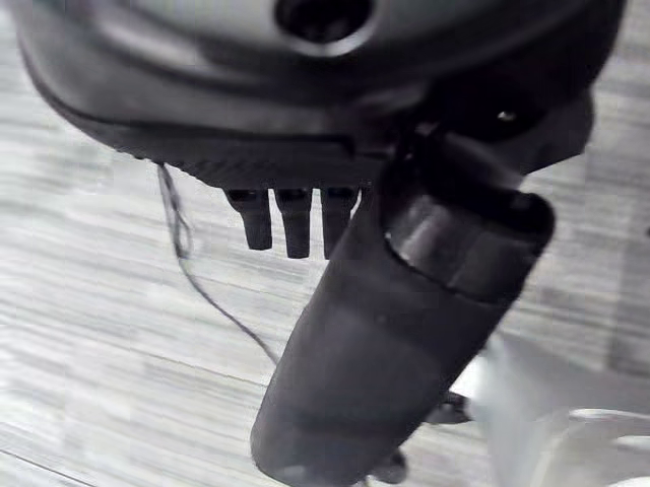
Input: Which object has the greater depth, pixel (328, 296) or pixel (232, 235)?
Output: Pixel (232, 235).
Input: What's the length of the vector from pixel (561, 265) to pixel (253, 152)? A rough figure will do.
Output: 0.70 m.
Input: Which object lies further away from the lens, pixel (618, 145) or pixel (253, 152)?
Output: Pixel (618, 145).
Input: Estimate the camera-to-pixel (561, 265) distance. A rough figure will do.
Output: 0.60 m.
